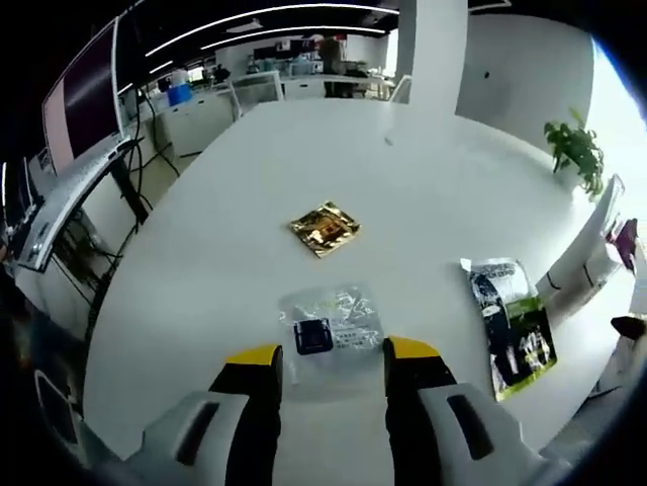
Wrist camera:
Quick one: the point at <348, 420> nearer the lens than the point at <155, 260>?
Yes.

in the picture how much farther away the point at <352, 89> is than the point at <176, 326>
2.51 m.

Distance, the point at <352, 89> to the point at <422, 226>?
3.36 m.

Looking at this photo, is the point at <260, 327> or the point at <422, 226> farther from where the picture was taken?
The point at <422, 226>.

